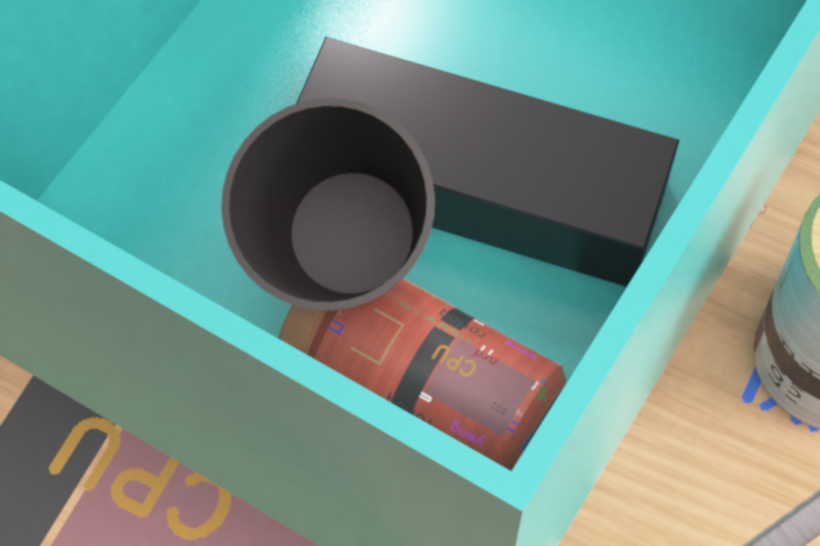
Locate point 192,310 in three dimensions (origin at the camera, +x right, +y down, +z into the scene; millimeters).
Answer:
(-76, 13, 638)

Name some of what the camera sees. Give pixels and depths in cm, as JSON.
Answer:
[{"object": "cup", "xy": [328, 204], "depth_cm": 76.0}, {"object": "jar", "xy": [436, 367], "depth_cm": 74.5}]

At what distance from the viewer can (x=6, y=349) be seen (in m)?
0.802

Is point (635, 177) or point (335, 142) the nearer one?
point (335, 142)

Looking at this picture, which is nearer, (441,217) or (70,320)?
(70,320)

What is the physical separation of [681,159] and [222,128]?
21.9 centimetres

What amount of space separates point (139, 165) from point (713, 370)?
28.4 centimetres

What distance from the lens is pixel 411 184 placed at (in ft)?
2.359

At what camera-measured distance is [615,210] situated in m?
0.805

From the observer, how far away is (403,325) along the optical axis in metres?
0.753

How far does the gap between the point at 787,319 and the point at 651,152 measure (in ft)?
0.357

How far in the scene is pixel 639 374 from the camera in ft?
2.387

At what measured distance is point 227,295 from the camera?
82.8cm

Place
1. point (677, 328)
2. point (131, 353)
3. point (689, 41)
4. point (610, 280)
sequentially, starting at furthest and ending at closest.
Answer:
point (689, 41), point (610, 280), point (677, 328), point (131, 353)

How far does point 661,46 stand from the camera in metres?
0.894

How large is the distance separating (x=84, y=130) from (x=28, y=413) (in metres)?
0.141

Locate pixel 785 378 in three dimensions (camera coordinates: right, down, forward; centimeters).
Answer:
(16.2, 4.6, 78.4)

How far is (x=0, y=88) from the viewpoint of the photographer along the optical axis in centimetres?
76.6
